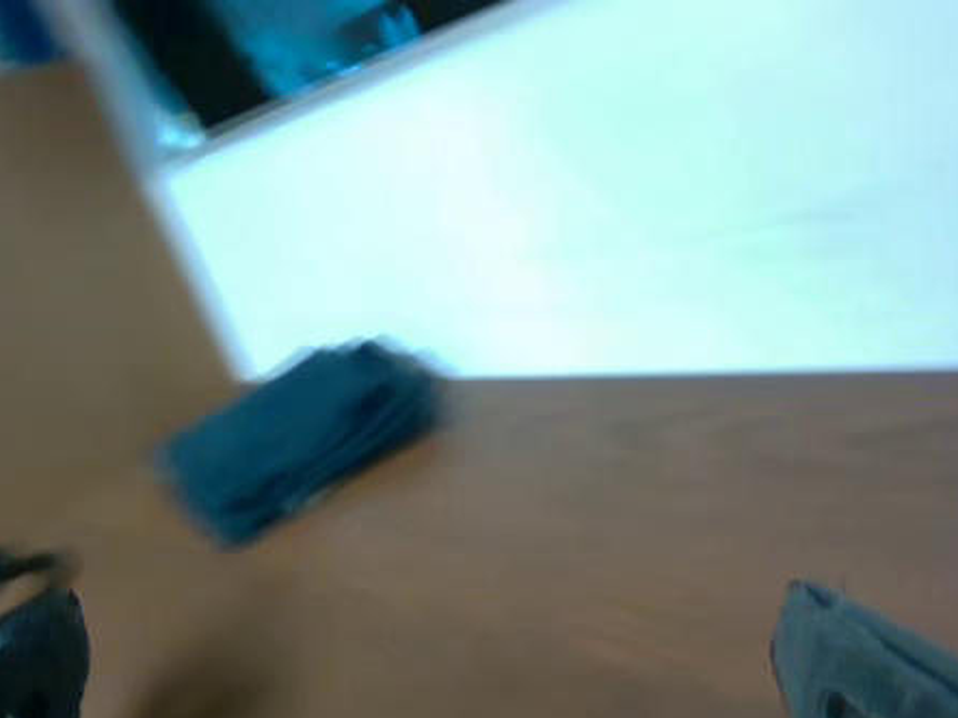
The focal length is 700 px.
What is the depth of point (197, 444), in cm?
82.8
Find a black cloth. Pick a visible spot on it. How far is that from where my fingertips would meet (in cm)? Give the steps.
Where the fingertips would meet: pixel (422, 644), depth ≈ 9.5 cm
Black cloth: pixel (351, 403), depth ≈ 76.2 cm
Ahead = object depth - fingertip depth = 76.2 - 9.5 = 66.7 cm
Right of the fingertips ≈ -7.8 cm
Down from the fingertips ≈ -1.6 cm
Total distance = √(ahead² + right² + down²) = √(66.7² + (-7.8)² + (-1.6)²) = 67.2 cm
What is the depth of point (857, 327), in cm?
56.4
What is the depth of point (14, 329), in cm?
92.8
